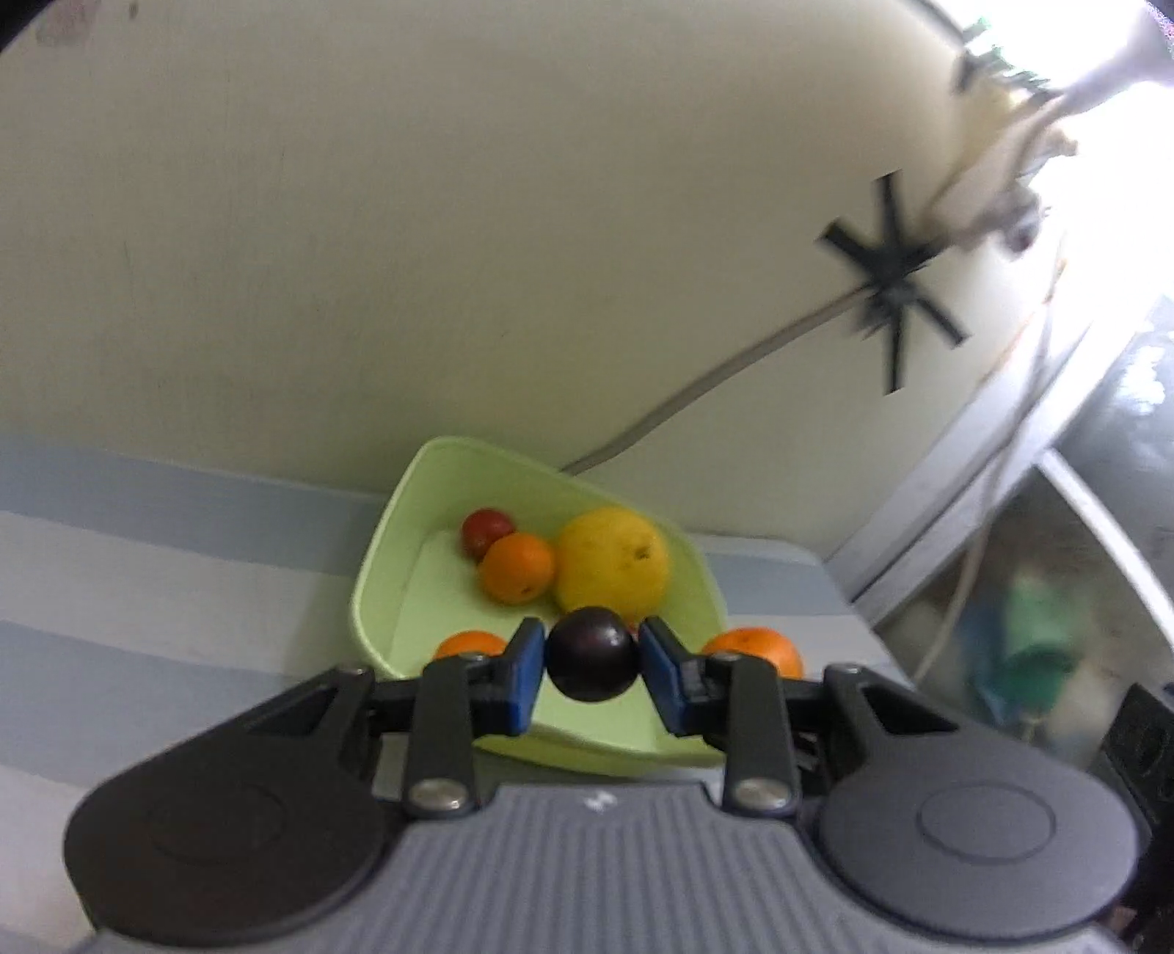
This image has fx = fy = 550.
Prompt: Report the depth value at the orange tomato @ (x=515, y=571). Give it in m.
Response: ~0.264 metres

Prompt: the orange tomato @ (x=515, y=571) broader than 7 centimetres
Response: no

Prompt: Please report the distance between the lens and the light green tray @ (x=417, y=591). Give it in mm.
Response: ~262 millimetres

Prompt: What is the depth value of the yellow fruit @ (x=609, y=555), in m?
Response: ~0.275 metres

